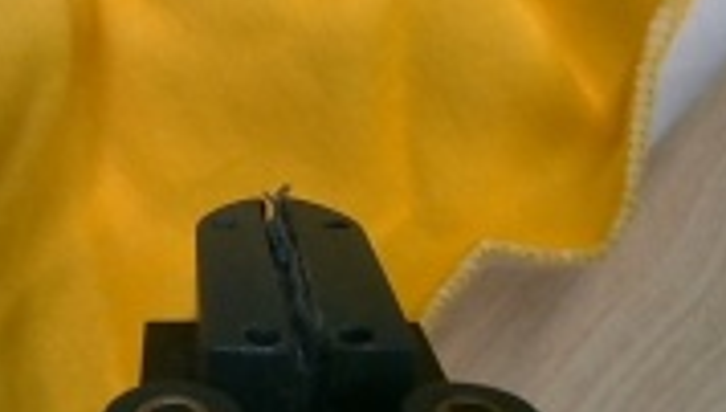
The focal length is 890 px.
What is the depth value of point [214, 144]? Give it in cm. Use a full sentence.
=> Relative to the camera, point [214, 144] sits at a depth of 10.4 centimetres.
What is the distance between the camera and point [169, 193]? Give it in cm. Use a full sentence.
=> Point [169, 193] appears at a camera distance of 10.3 centimetres.
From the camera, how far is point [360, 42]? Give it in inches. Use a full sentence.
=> The camera is separated from point [360, 42] by 4.7 inches.
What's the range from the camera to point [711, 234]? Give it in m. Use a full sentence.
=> Seen from the camera, point [711, 234] lies at a depth of 0.146 metres.
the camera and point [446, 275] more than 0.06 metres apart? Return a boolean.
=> true
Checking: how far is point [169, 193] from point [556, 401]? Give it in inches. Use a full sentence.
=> The Euclidean distance from point [169, 193] to point [556, 401] measures 2.4 inches.
